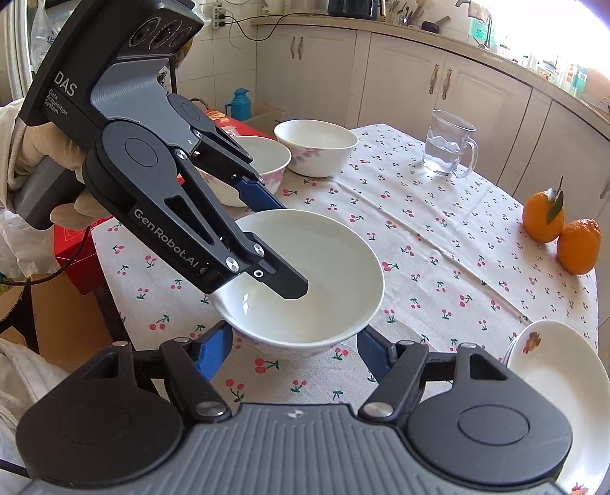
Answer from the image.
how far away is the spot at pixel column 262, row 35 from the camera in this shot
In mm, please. The depth is 1340 millimeters.
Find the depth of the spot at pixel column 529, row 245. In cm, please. Looks like 31.9 centimeters.
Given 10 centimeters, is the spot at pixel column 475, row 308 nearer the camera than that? No.
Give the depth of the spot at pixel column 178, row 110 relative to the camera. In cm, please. I'd say 14.3 centimeters.
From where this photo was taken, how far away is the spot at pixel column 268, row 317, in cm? The spot at pixel column 268, row 317 sits about 17.3 centimeters away.
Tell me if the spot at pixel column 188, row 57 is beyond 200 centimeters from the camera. No.
